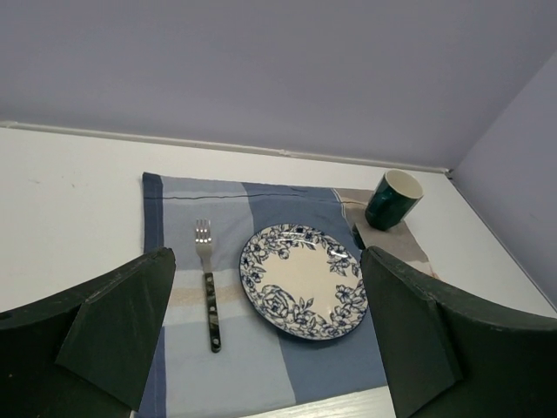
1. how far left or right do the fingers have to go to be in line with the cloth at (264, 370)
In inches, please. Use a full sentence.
Relative to the jaws, the side-to-side position of the cloth at (264, 370) is 0.6in left.
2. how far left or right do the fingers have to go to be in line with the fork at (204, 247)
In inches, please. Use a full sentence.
Relative to the jaws, the side-to-side position of the fork at (204, 247) is 4.5in left.
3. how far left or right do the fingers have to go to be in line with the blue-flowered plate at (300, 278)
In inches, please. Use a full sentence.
Relative to the jaws, the side-to-side position of the blue-flowered plate at (300, 278) is 1.5in right.
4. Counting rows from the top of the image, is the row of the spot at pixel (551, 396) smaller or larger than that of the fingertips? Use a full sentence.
The row number is larger for the spot at pixel (551, 396).
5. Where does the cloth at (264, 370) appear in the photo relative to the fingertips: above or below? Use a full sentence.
The cloth at (264, 370) appears below the fingertips in the photo.
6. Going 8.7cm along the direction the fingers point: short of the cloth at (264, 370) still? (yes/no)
No
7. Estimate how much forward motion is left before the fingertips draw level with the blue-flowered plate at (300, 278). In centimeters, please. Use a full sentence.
Along where the gripper points, the separation between its tips and the blue-flowered plate at (300, 278) is 18.4cm.
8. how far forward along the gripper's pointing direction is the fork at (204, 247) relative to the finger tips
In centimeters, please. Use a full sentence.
The fingertips would come level with the fork at (204, 247) after a forward move of 21.5cm.
